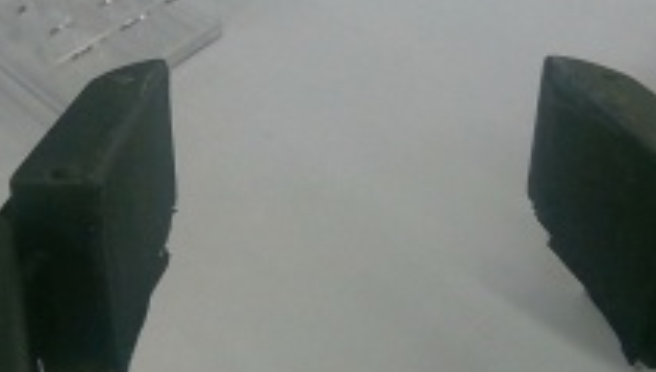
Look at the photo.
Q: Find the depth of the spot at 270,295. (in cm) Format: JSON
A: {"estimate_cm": 22.0}
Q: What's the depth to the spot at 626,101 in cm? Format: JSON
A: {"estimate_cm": 8.6}
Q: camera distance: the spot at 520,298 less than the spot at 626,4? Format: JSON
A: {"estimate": true}
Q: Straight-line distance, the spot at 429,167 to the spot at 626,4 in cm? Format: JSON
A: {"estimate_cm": 13.6}
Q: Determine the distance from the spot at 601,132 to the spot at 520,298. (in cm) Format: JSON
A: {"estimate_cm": 13.7}
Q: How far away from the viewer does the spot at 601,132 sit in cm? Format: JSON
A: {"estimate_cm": 8.5}
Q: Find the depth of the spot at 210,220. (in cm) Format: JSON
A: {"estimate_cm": 24.0}
